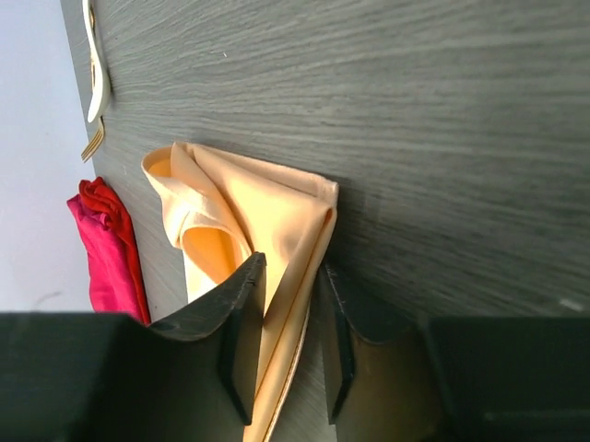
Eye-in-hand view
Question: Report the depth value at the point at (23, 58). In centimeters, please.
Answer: I'd say 56.8 centimeters.

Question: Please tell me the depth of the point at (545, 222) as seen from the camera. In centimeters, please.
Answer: Its depth is about 8.3 centimeters.

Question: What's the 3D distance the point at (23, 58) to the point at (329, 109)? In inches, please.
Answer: 26.0 inches or so.

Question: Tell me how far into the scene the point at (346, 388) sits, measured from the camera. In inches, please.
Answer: I'd say 2.7 inches.

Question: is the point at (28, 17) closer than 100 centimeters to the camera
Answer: yes

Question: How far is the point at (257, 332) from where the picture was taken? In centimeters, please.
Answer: Maybe 12.1 centimeters.

